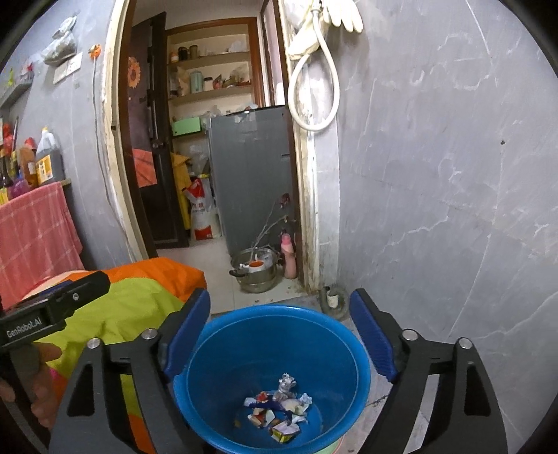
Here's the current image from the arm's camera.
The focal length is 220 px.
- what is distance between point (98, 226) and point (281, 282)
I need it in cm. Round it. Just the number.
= 91
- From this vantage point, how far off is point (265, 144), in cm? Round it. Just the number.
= 105
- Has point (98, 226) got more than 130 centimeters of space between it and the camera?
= nope
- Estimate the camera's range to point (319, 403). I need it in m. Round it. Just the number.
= 0.37
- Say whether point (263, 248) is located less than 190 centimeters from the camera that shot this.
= yep
